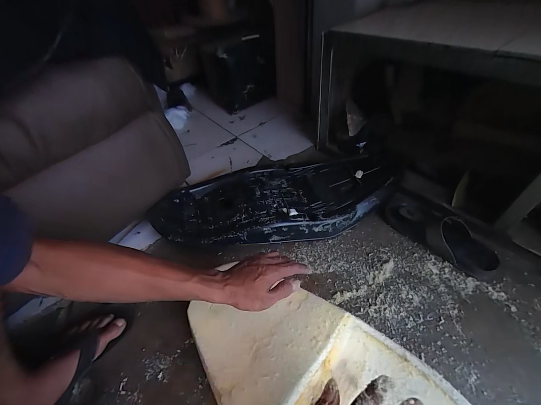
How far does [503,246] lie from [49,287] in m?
0.893

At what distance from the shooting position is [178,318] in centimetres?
55.6

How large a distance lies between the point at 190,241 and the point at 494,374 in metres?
0.656

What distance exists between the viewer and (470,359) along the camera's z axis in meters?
0.454

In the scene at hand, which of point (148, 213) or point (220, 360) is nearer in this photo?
point (220, 360)

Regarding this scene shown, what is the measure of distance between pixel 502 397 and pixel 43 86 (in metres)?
0.960

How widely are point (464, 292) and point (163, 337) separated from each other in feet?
2.202

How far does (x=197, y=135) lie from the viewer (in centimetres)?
107.8

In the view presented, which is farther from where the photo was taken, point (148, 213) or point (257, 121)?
point (257, 121)

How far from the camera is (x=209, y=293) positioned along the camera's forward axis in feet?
1.163

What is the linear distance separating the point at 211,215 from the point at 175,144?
0.681ft

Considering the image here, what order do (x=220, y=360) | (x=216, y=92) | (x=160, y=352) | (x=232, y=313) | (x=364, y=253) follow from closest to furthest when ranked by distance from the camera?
1. (x=220, y=360)
2. (x=232, y=313)
3. (x=160, y=352)
4. (x=364, y=253)
5. (x=216, y=92)

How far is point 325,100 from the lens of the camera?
0.847 meters

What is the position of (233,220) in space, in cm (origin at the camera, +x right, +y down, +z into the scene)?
(-9.8, 4.8, 63.3)

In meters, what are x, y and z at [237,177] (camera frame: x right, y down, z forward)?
(-0.101, -0.077, 0.733)

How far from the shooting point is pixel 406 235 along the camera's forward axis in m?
0.641

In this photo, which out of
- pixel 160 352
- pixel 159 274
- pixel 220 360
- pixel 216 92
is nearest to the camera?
pixel 159 274

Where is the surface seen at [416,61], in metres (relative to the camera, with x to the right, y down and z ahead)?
(0.366, -0.356, 0.606)

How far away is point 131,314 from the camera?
0.559 meters

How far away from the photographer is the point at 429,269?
1.887 feet

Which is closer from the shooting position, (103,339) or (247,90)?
(103,339)

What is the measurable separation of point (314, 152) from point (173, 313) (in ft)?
2.327

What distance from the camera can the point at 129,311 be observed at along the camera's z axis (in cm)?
56.3
